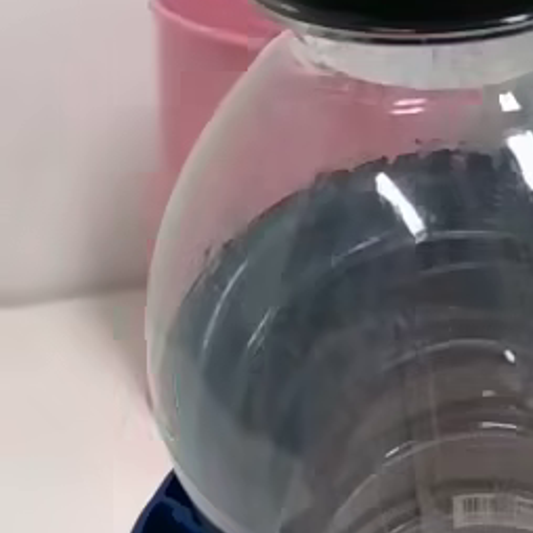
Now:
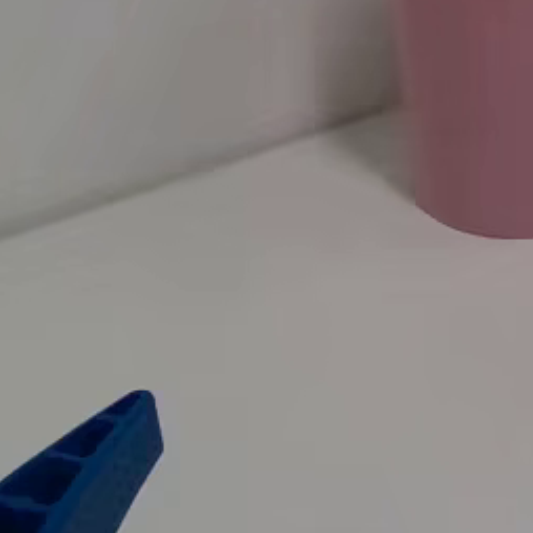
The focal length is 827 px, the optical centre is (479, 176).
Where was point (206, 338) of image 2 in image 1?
out of view
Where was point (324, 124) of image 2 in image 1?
[85, 288]
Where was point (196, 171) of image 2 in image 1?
out of view
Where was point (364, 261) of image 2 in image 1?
[46, 491]
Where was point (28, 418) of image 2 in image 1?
out of view
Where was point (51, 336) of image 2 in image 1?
out of view
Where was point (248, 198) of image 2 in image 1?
out of view
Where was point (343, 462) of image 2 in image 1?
out of view
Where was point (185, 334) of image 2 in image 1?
out of view
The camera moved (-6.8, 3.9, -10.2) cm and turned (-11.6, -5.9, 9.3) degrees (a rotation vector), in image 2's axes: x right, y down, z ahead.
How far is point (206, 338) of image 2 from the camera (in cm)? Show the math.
Same point in image 1: out of view, so can't triangulate
Estimated depth ≈ 47.3 cm
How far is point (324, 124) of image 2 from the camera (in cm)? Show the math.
Same point in image 1: (85, 288)
Lens distortion: small
With the camera's turn undone = (85, 288) rotated by (11.6, 5.9, -9.3) degrees = (198, 171)
Shift in x = 198 - 324 = -126 px
Pixels from centre = 198 - 479 = -281 px
Depth = (focal length * move right - pixels from centre * move ahead) / shift = (827 * (-6.8) - (-281) * (-10.2)) / (-126) = (-5623.6 - 2866.2) / (-126) = -8489.8 / (-126) = 67.4 cm
